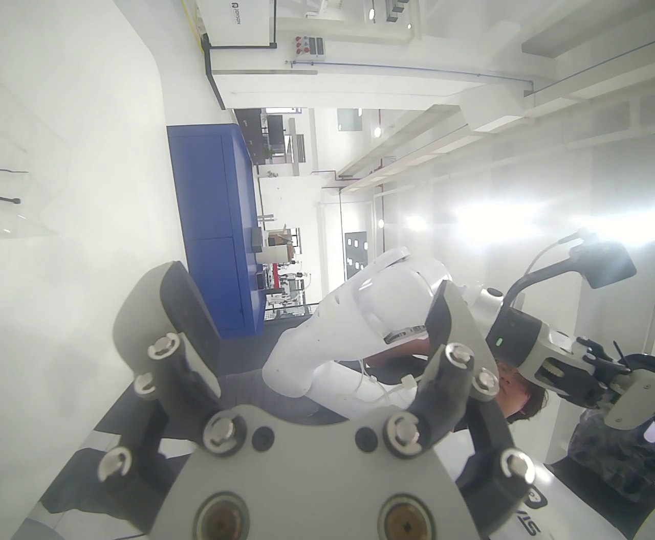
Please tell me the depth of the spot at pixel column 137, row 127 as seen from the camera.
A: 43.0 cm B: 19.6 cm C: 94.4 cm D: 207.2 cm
A
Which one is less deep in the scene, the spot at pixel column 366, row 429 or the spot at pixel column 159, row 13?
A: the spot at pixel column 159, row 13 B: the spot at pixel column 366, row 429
B
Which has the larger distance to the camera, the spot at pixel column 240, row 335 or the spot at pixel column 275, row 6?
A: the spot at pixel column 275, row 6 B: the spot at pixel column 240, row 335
A
